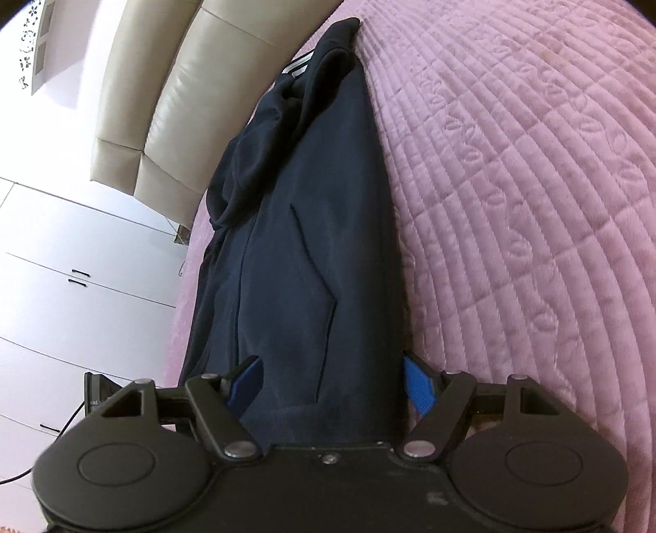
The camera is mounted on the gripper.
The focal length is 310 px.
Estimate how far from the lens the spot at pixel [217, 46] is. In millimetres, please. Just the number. 584
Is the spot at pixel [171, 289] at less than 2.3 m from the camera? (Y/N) Y
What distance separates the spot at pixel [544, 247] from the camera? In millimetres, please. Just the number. 106
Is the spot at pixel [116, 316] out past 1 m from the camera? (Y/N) Y
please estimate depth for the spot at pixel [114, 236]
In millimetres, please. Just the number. 1501
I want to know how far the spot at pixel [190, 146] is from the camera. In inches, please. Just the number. 36.7
